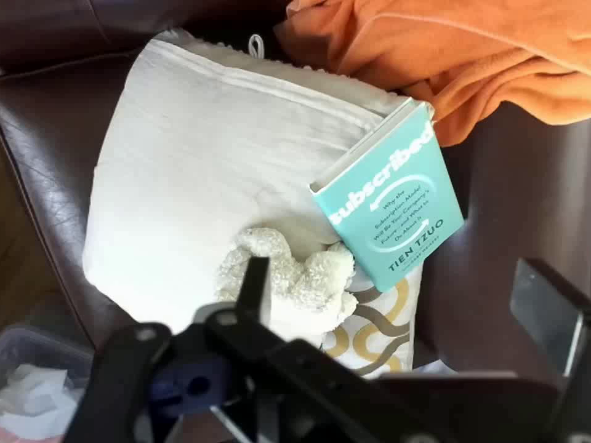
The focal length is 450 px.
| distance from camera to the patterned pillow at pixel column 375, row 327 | 70 centimeters |
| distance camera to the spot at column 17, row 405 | 99 centimeters |
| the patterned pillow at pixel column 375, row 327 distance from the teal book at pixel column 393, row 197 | 25 centimeters |
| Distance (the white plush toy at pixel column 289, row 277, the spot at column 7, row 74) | 60 centimeters |
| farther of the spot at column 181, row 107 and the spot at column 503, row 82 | The spot at column 181, row 107 |
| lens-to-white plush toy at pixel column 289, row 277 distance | 50 centimeters |
